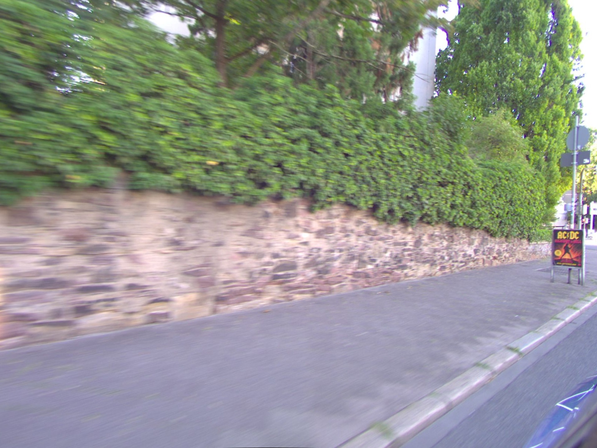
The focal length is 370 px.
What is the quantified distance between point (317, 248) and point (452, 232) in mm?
4902

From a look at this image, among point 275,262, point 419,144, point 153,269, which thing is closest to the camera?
point 153,269

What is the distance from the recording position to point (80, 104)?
343 cm

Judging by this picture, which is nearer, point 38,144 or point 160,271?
point 38,144

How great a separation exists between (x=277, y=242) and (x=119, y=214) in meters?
2.39

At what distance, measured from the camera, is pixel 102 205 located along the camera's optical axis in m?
3.91

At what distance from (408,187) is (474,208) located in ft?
10.3

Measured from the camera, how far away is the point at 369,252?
7364mm

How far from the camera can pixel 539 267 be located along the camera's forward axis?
11.3 m

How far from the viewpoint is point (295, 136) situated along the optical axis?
547 cm

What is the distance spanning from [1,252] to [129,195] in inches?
51.7

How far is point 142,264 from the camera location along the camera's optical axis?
423 centimetres

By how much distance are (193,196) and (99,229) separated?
119 cm

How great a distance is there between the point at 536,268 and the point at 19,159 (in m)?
12.3

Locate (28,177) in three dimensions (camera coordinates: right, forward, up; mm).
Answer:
(-2533, 3293, 424)

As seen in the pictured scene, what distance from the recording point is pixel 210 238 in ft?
15.9

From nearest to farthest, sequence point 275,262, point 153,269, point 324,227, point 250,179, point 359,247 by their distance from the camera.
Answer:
point 153,269 → point 250,179 → point 275,262 → point 324,227 → point 359,247

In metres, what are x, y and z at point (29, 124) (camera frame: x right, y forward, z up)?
(-2.40, 3.13, 0.86)

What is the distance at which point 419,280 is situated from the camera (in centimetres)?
826

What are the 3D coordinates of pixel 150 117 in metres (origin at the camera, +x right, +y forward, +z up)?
(-1.64, 3.99, 1.13)

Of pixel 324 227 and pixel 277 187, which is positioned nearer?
pixel 277 187

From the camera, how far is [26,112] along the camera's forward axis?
3.25 meters

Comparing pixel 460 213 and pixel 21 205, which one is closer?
pixel 21 205
